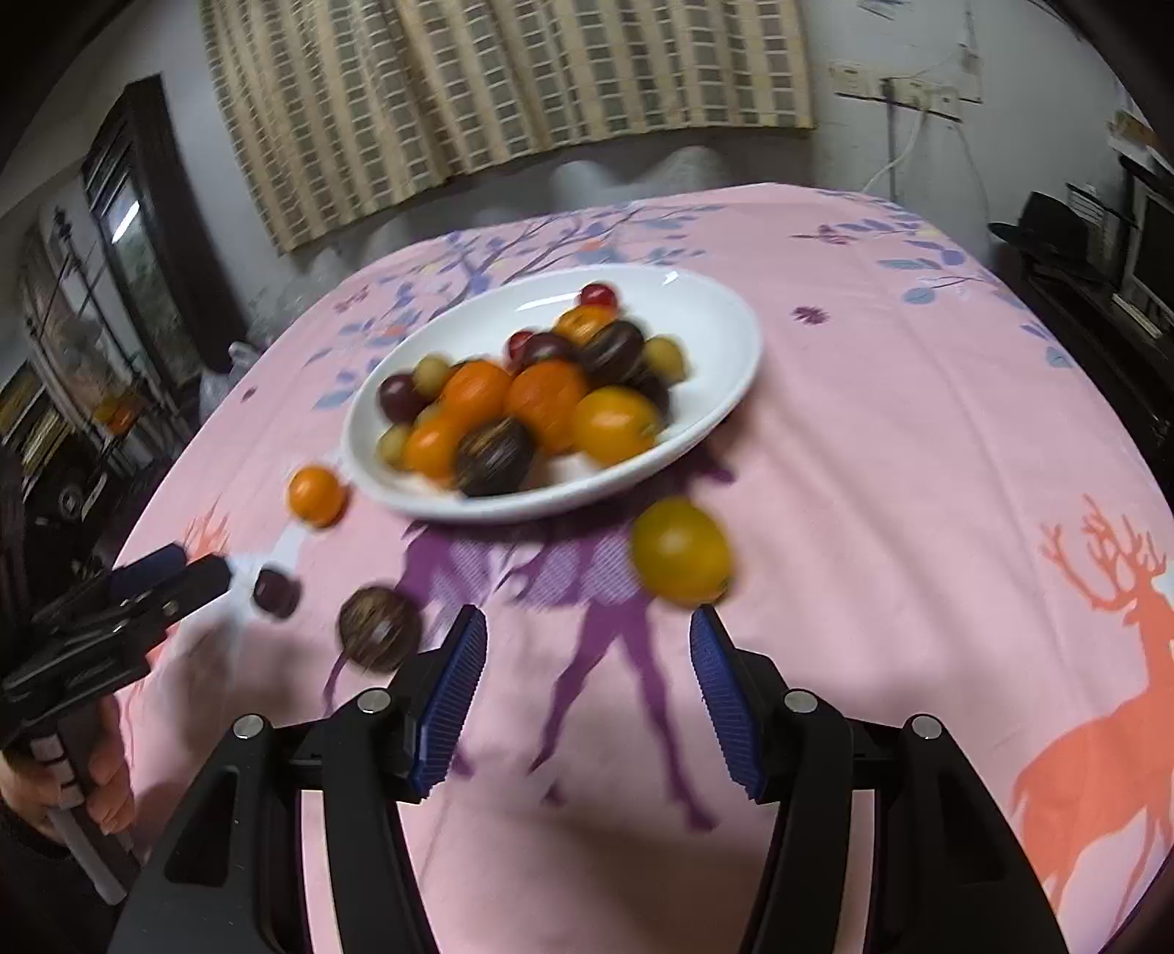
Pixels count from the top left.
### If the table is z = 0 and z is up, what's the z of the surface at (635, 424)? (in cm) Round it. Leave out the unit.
4

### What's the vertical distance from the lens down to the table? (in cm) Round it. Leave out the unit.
16

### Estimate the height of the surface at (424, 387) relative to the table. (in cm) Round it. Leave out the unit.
4

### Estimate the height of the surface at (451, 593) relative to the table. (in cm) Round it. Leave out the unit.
0

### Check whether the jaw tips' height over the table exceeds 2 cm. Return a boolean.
true

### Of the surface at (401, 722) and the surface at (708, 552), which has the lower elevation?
surface at (708, 552)

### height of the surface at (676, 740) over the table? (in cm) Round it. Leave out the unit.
0

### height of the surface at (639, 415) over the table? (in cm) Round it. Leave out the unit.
4

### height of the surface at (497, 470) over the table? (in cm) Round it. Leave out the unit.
4

